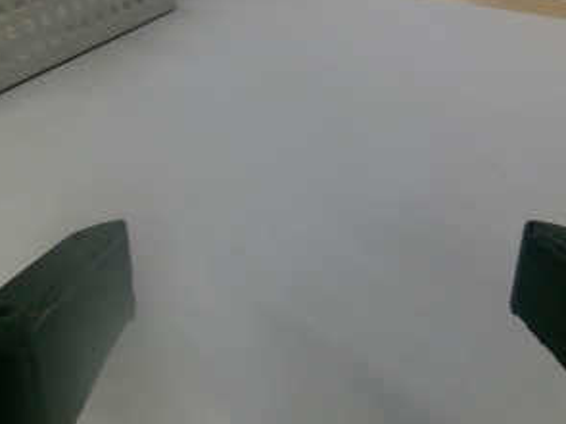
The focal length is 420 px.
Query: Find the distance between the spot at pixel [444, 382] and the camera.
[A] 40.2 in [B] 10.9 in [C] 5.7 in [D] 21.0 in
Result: C
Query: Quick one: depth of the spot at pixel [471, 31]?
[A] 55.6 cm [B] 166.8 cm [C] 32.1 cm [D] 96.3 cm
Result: C
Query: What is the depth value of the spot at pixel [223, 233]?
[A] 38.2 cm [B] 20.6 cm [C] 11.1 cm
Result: B
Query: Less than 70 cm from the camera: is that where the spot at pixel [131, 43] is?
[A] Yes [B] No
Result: A
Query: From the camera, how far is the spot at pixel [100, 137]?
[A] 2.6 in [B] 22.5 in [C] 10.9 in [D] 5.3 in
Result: C
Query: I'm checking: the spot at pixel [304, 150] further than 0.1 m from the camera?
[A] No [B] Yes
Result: B
